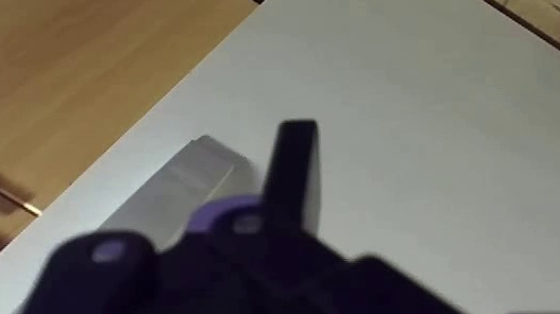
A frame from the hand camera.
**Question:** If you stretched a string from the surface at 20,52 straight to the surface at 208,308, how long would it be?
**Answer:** about 755 millimetres

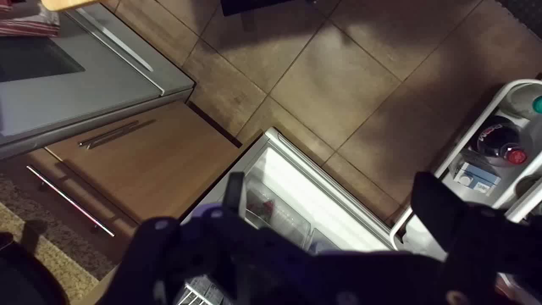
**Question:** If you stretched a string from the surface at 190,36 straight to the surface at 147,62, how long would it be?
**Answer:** about 201 millimetres

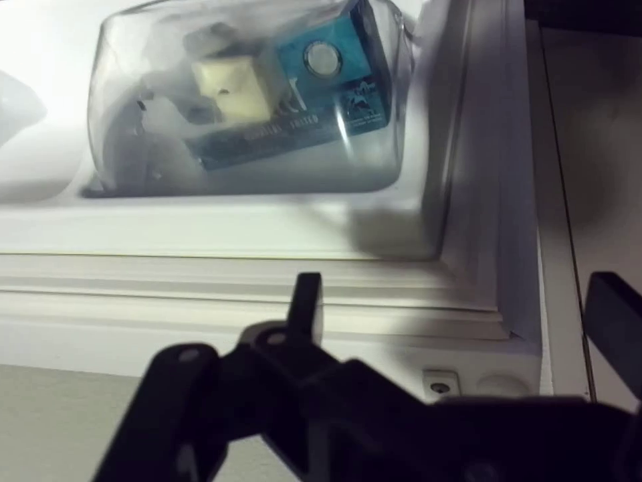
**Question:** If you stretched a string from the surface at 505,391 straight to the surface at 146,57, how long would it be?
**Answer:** about 312 millimetres

